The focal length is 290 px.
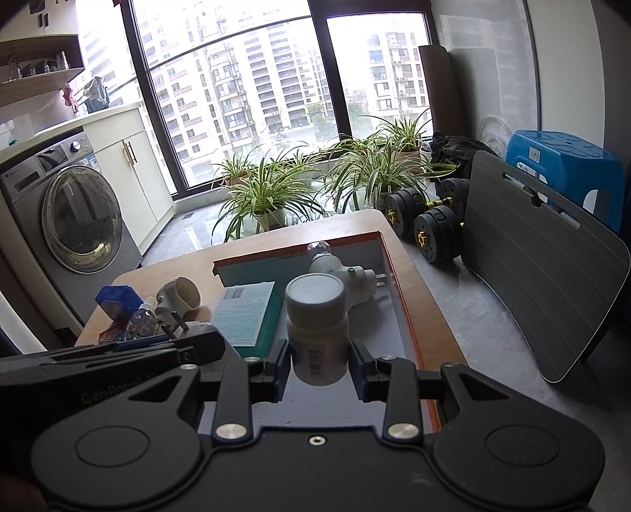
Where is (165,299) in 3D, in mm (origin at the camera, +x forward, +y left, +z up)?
(349, 198, -30)

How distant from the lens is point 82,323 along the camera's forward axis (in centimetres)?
92.2

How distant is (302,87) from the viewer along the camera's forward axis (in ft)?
5.071

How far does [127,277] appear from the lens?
52.4 centimetres

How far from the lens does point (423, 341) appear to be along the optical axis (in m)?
0.257

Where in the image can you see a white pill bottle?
(318,327)

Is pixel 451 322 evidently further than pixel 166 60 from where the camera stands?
No

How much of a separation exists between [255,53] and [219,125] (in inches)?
21.09

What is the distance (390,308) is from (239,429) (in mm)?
268

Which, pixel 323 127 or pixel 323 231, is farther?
pixel 323 127

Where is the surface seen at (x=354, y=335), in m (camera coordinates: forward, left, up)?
(0.292, -0.038, -0.060)

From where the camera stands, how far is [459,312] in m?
0.751

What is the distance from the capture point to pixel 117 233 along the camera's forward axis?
44.91 inches

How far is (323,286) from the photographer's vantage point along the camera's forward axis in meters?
0.124

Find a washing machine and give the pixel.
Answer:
(75, 213)

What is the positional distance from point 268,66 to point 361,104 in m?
0.633

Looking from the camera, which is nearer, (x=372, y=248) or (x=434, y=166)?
(x=372, y=248)

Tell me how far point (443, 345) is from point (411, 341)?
0.044 m

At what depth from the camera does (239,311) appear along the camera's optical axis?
31.0 centimetres

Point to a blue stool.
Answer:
(564, 166)
